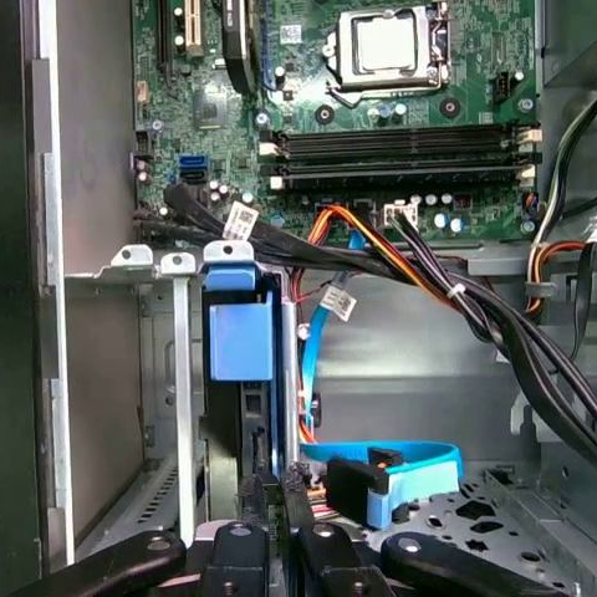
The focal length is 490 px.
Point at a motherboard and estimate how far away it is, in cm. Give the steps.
Pixel: (290, 108)
Edge pixels: (136, 120), (536, 120)
Size in the image = 536 - 136 = 400 px
Real size ≈ 24.3 cm
Depth = focal length · real size / size in the image = 490 · 24.3 / 400 = 29.8 cm
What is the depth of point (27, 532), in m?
0.16
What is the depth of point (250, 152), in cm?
30.7
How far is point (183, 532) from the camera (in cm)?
17.7
